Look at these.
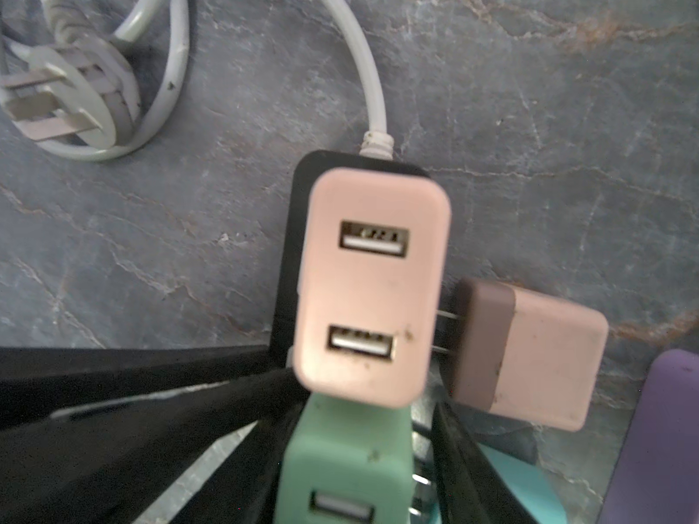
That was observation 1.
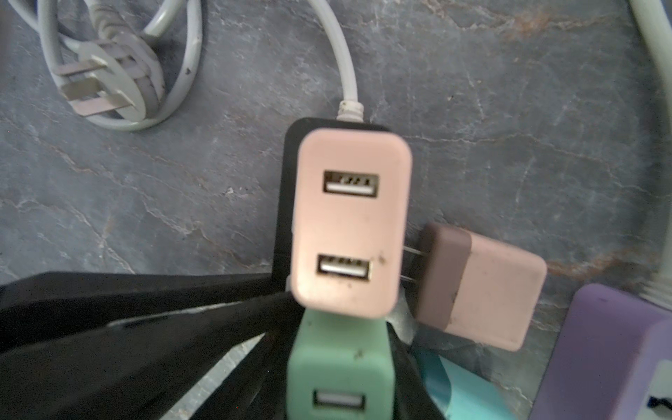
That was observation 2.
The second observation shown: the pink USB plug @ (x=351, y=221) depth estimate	5.3 centimetres
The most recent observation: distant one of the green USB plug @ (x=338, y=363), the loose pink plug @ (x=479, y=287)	the loose pink plug
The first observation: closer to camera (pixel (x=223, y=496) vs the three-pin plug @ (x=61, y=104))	pixel (x=223, y=496)
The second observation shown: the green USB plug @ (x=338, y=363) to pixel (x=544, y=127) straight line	13.4 centimetres
